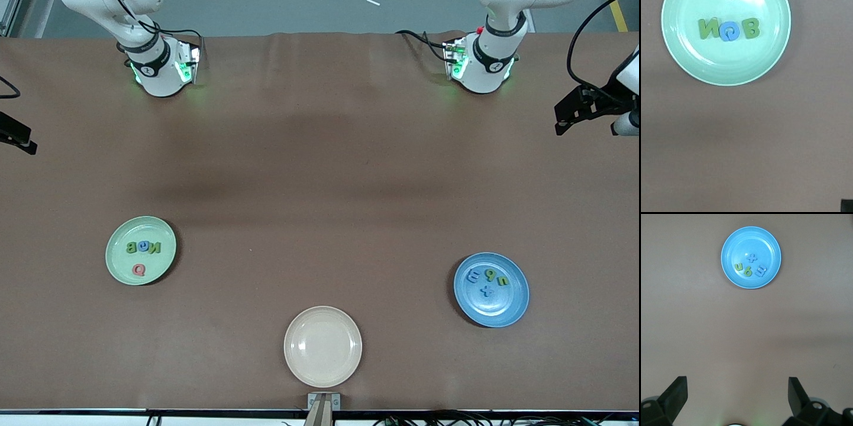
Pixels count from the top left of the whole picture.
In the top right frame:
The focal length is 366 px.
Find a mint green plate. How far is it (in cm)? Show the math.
Position in the image: (727, 65)
Edge pixels: (661, 20), (790, 20)
Apparent span = 790 − 661 = 129 px
Actual span ≈ 19.8 cm
Distance from the camera = focal length × actual span ÷ apparent span = 366 × 19.8 ÷ 129 = 56.2 cm
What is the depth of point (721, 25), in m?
0.575
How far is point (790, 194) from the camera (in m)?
0.626
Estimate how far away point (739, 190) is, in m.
0.627
